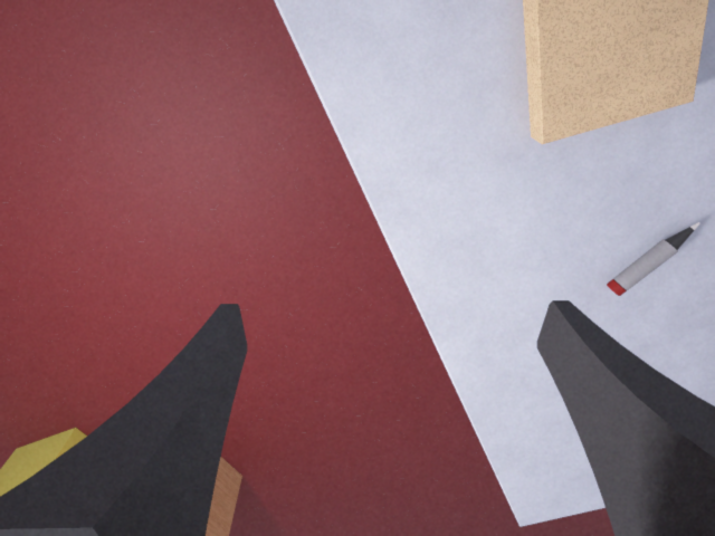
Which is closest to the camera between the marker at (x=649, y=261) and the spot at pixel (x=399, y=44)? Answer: spot at pixel (x=399, y=44)
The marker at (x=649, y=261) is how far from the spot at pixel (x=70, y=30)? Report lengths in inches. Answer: 45.3
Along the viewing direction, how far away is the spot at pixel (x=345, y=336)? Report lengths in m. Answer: 1.373
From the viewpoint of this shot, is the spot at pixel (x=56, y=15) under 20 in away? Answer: No.
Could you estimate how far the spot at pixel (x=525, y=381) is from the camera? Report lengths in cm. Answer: 47.4
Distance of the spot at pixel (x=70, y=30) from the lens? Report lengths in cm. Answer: 87.5
